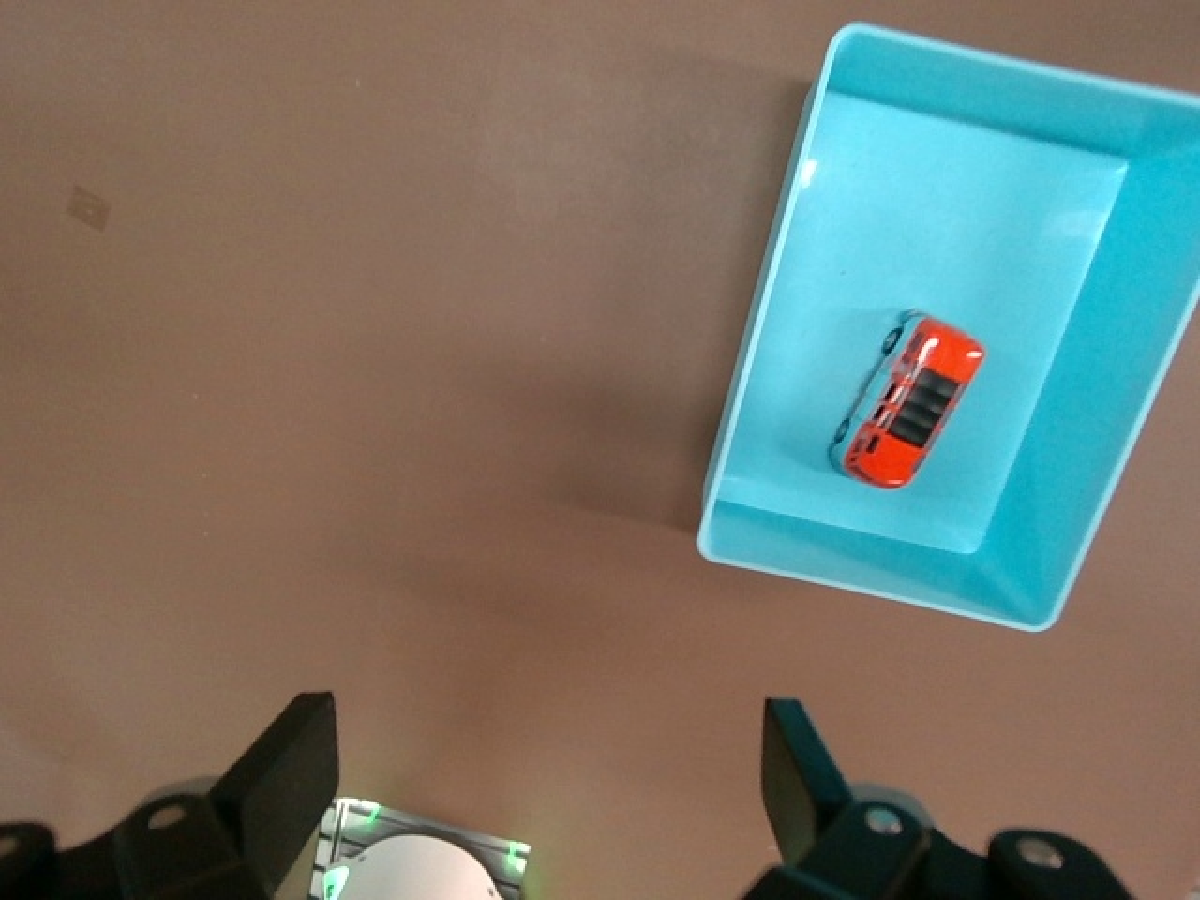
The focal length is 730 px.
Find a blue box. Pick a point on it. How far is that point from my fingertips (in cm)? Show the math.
Where the fingertips would meet: pixel (556, 717), depth ~ 16.4 cm
Blue box: pixel (1009, 197), depth ~ 49.4 cm
Ahead = object depth - fingertip depth = 49.4 - 16.4 = 33.0 cm
Right of the fingertips ~ 28.9 cm
Down from the fingertips ~ -23.5 cm
Total distance = sqrt(ahead**2 + right**2 + down**2) = sqrt(33.0**2 + 28.9**2 + (-23.5)**2) = 49.8 cm
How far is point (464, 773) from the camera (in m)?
0.653
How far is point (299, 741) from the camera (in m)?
0.131
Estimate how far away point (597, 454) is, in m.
0.562
